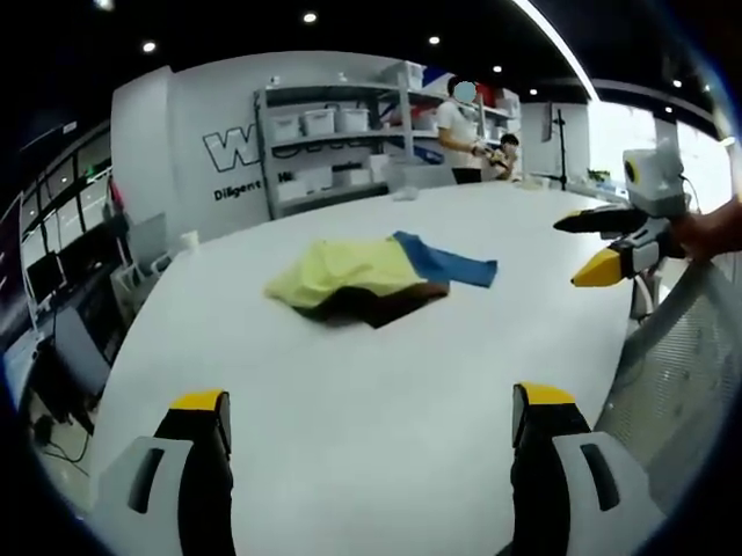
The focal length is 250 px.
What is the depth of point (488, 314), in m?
0.301
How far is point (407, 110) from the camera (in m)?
2.242
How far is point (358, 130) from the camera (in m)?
2.132
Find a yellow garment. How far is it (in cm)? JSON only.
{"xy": [377, 266], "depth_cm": 44.5}
